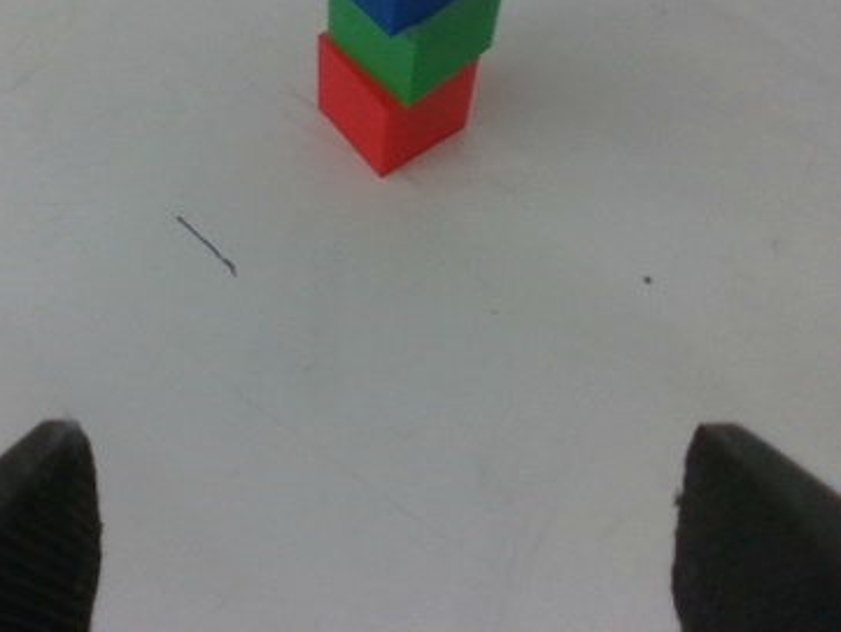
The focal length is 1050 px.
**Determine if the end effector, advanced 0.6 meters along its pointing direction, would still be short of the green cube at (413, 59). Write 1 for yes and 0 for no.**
0

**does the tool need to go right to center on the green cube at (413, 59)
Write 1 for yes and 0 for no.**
1

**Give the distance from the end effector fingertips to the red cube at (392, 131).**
0.339 meters

